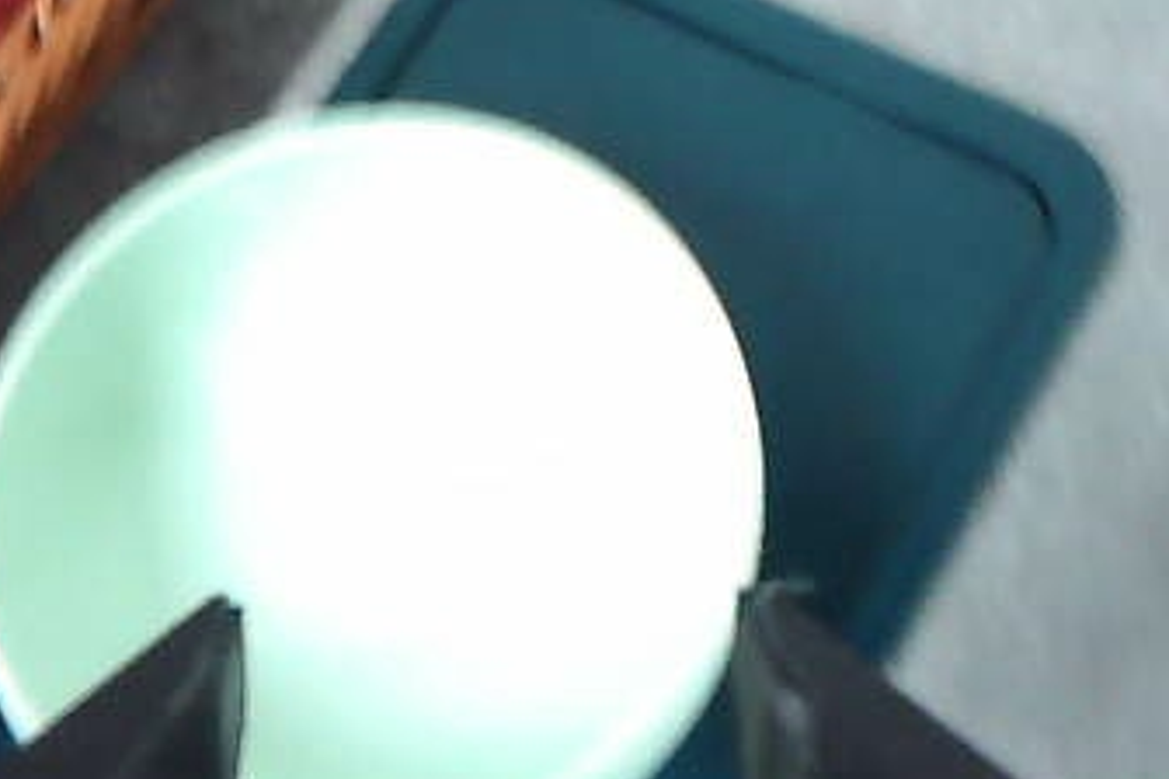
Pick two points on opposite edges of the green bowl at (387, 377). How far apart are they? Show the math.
Physical size ≈ 12.8 cm
Edges: (59, 262), (680, 732)
Apparent size = √((680 - 59)² + (732 - 262)²) = 779 px
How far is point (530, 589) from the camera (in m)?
0.285
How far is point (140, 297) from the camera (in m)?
0.279
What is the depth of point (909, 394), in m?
0.308
